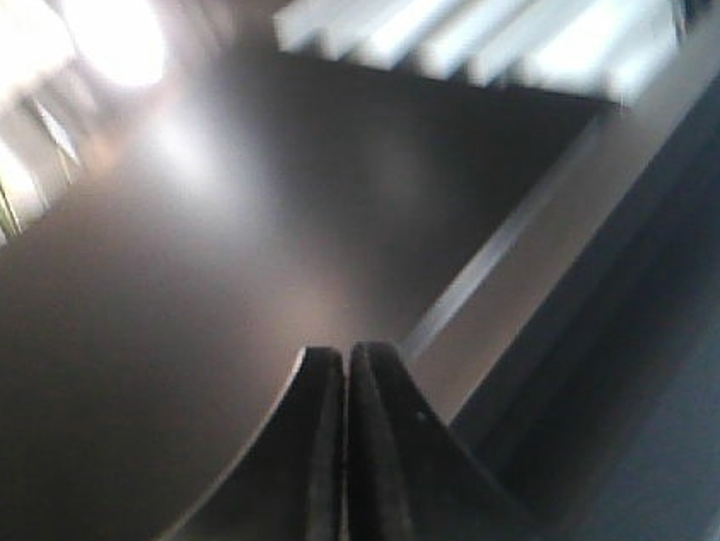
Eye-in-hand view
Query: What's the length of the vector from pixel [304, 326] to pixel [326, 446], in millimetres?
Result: 550
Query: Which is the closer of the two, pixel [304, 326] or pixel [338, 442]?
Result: pixel [338, 442]
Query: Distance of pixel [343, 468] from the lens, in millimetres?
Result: 94
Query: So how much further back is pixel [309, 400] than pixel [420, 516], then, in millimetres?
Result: 22
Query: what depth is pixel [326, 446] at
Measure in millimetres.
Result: 89
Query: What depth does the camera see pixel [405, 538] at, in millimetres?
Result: 73
